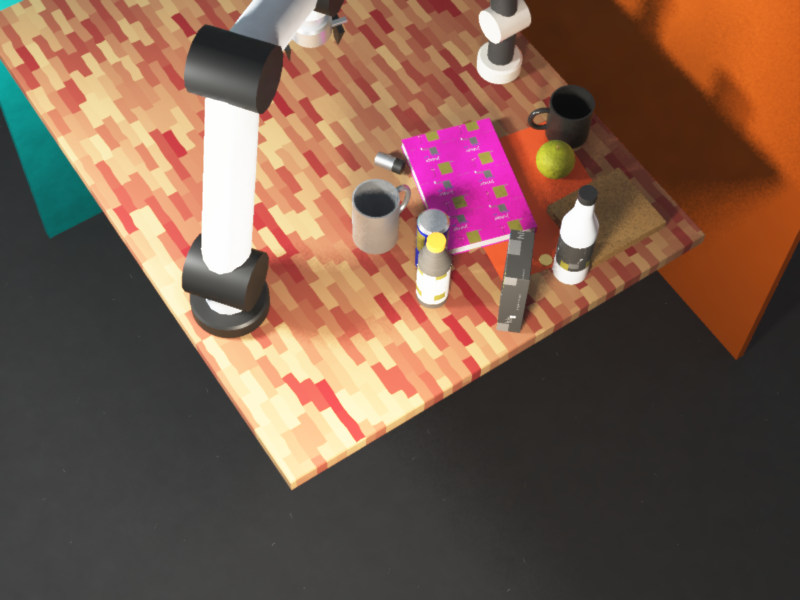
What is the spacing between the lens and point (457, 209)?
8.079 ft

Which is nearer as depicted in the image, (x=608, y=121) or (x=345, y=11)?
(x=345, y=11)

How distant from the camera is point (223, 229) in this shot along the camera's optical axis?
2.176 m

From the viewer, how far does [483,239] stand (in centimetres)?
243.3

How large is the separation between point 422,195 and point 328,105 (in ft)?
0.863

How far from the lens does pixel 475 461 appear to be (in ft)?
10.057

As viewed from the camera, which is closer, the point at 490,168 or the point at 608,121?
the point at 490,168

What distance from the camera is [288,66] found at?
2.640m

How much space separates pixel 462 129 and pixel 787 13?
594mm

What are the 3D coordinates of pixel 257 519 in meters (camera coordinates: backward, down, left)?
(-2.989, 0.461, 0.300)

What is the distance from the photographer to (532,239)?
2.256 metres

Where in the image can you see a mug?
(377, 205)

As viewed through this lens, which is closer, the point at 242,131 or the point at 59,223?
the point at 242,131

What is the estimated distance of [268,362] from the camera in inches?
91.70

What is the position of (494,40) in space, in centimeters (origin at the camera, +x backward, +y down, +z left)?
(-253.1, -46.2, -16.8)

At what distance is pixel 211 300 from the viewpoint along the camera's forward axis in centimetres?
228.9

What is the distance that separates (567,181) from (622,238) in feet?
0.520

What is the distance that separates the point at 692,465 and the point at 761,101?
0.846 meters
